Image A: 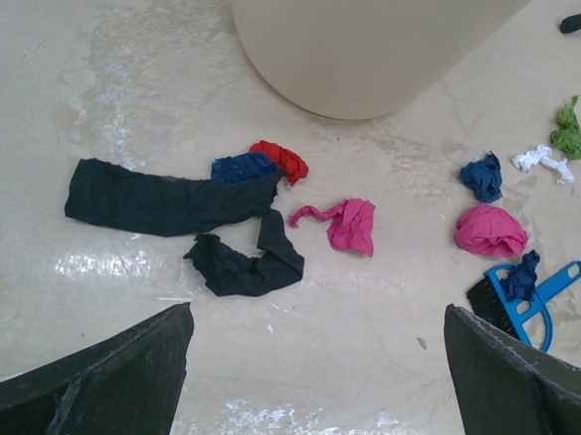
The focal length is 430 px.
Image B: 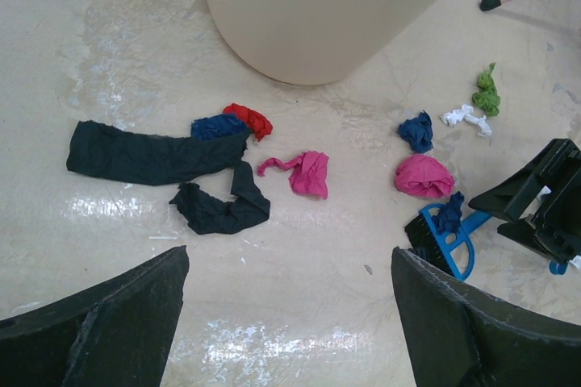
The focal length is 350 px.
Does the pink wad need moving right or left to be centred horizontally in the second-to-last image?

Left.

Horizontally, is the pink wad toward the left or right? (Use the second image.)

Right.

